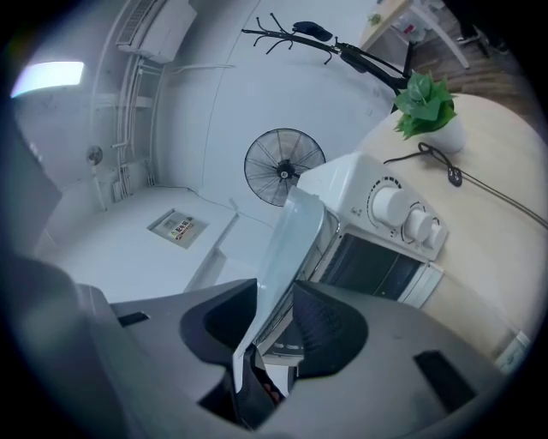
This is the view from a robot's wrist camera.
Camera distance of the standing fan seen at <284, 167>, in metres?
1.18 m.
camera to the surface at <276, 147> distance pls
In metres, please.
1.07 m.
Estimate the camera's range to the surface at <370, 173>. In metres, please.
0.10 m.
